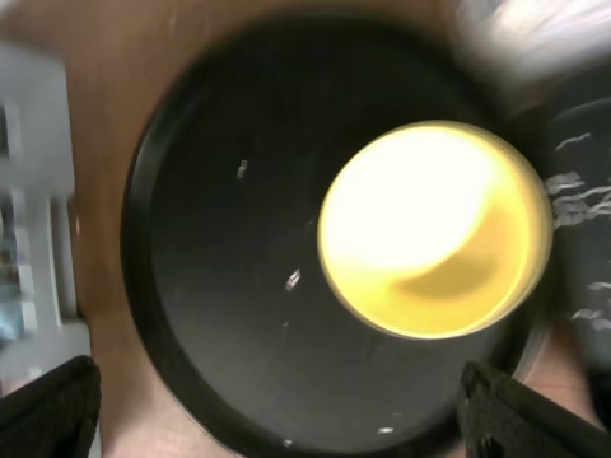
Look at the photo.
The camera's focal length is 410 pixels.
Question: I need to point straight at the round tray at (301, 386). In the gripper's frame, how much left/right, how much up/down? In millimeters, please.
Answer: Aligning the claw with the round tray at (301, 386) in gripper coordinates takes 19 mm to the right and 182 mm down.

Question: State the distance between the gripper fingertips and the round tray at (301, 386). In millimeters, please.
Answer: My estimate: 255 mm.

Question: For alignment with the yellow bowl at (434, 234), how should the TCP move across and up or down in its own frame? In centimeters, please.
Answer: Go 10.3 cm to the right and 4.5 cm down.

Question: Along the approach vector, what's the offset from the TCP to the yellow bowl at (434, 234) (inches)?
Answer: The yellow bowl at (434, 234): 6.8 in.

